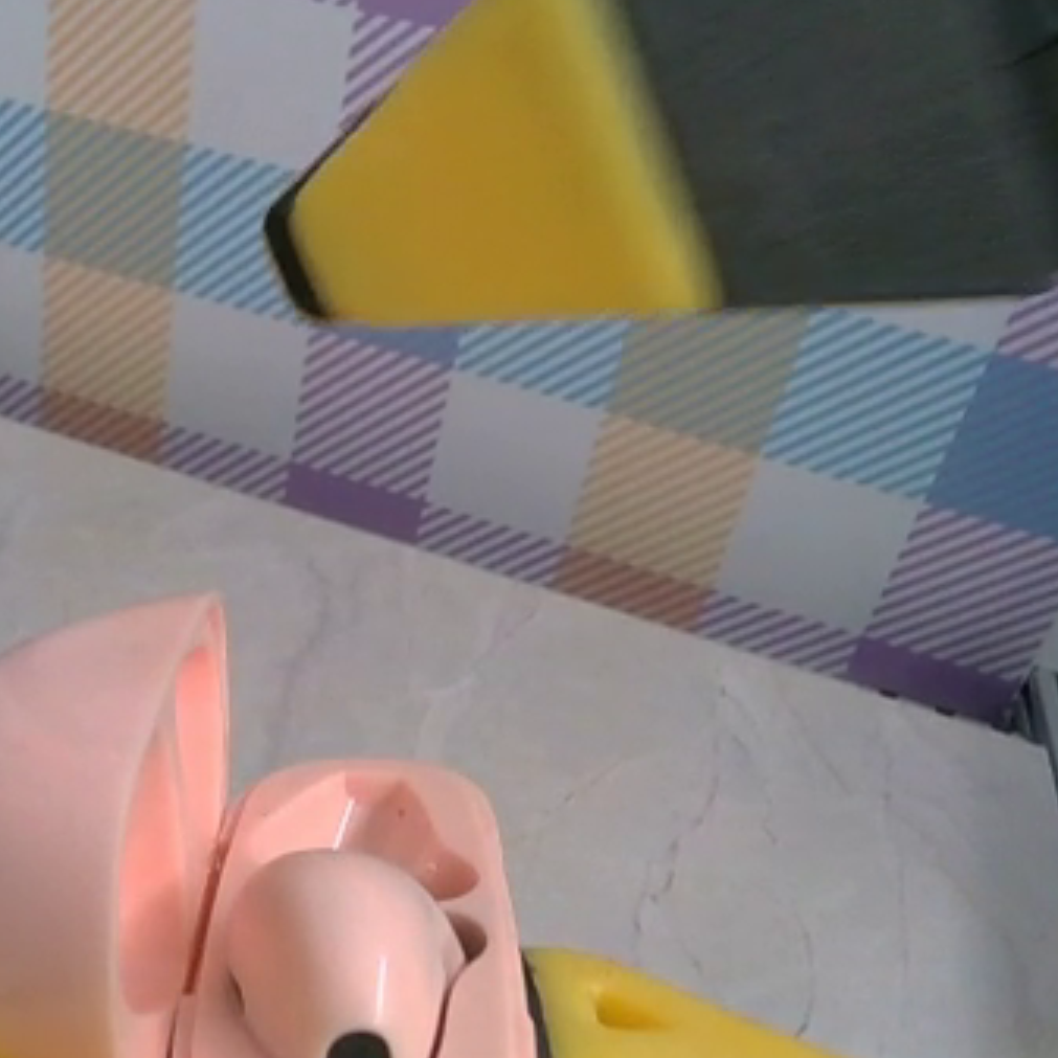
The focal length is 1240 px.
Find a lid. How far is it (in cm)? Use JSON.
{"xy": [67, 786], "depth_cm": 6.3}
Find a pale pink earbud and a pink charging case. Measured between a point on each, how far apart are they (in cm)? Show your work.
Pale pink earbud: at (346, 959), depth ~ 6.5 cm
Pink charging case: at (73, 858), depth ~ 5.9 cm
Offset in the image plane ~ 1.5 cm
Depth offset = 6.5 - 5.9 = 0.6 cm
Total distance = sqrt(offset in the image plane**2 + depth offset**2) = sqrt(1.5**2 + 0.6**2) = 1.6 cm
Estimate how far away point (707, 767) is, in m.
0.562
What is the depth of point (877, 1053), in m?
0.443
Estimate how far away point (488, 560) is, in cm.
75.7
